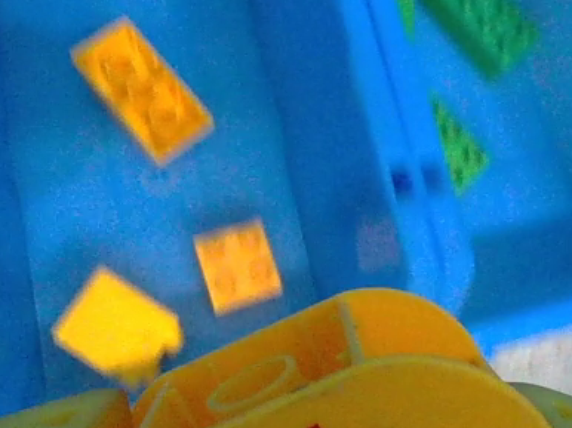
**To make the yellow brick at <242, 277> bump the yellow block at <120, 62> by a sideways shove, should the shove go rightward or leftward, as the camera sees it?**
Leftward

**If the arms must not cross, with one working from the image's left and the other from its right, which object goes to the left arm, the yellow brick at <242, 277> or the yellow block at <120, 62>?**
The yellow block

